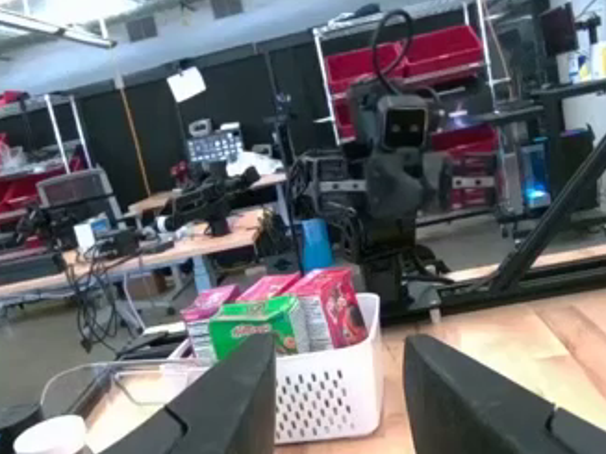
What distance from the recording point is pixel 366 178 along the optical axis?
59.4 cm

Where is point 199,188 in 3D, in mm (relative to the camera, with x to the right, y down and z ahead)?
(-399, -147, 2311)

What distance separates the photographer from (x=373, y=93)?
2.106 ft

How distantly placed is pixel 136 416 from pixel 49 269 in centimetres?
180.7

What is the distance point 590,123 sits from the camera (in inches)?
158.62

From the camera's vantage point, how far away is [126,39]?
496.4 cm

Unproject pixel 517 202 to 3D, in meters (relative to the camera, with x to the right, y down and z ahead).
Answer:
(1.510, -0.165, 4.273)

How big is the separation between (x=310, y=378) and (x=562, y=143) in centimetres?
388.1

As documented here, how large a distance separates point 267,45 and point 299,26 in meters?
0.368

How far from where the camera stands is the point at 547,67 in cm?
426.4

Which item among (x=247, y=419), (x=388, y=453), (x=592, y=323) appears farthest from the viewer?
(x=592, y=323)

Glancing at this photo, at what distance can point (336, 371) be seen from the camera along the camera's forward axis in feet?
1.609

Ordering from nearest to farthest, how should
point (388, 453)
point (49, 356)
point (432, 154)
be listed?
point (388, 453) < point (432, 154) < point (49, 356)

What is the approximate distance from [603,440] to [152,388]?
0.707 meters

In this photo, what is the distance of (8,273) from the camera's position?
7.496 feet

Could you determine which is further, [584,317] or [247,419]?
[584,317]

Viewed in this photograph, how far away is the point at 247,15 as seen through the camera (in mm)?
4885

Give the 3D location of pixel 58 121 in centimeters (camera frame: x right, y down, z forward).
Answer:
(-203.2, -87.4, 497.9)

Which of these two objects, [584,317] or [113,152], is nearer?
[584,317]

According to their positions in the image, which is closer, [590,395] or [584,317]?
[590,395]

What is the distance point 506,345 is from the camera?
2.055ft

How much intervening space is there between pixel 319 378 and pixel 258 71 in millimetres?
4538

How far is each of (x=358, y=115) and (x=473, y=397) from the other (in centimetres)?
59.5
